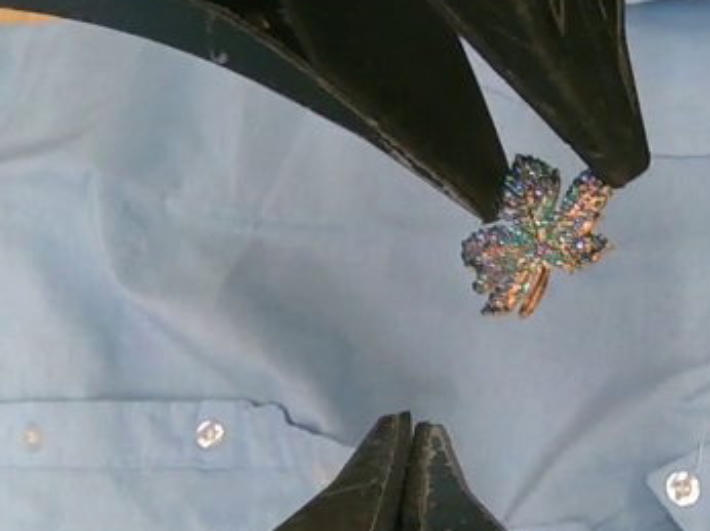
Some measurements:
[request] Which direction must the brooch seen at (540, 232) be moved, horizontally, to be centred in the photograph?
[reply] left
[request] Is the light-blue garment seen at (76, 249) a place that the brooch seen at (540, 232) reaches by moving closer to the camera or farther from the camera?
[reply] farther
[request] Which way along the image's horizontal axis does the light-blue garment seen at (76, 249) need to go to meet the brooch seen at (540, 232)? Reply with left or right.
[reply] right
